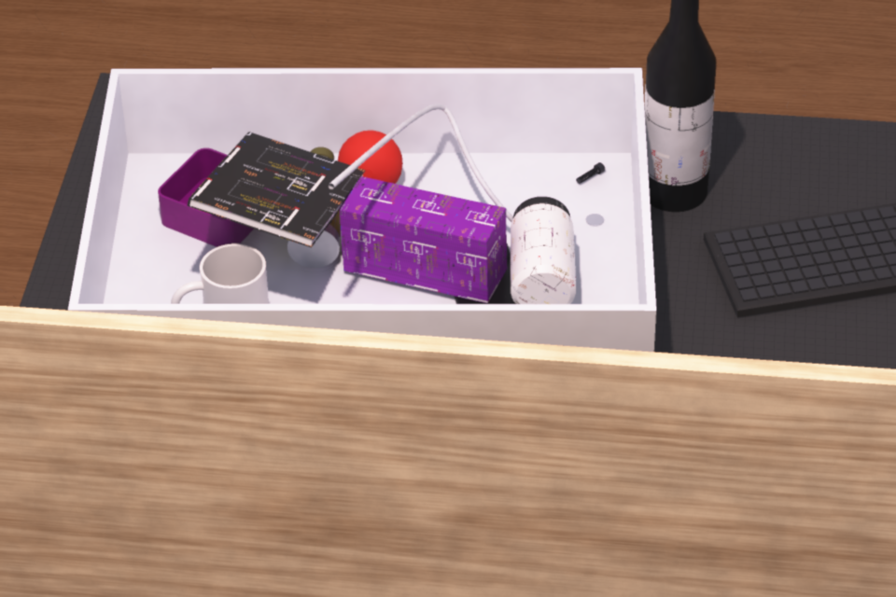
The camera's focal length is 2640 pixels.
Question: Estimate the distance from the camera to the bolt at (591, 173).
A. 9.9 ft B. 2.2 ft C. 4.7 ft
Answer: A.

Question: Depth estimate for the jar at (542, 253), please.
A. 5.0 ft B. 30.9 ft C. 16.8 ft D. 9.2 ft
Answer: D.

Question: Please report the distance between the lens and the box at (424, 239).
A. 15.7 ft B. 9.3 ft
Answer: B.

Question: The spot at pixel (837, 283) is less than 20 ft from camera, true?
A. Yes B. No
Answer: A.

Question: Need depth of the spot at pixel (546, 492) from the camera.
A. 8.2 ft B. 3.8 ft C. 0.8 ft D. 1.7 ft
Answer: A.

